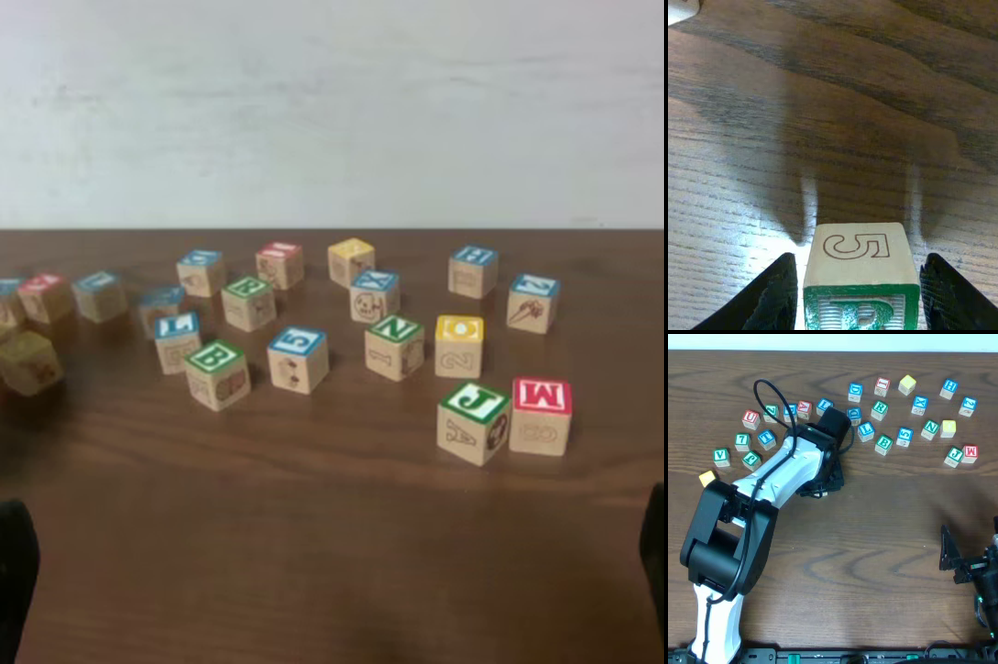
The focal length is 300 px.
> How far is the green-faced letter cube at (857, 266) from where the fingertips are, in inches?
0.6
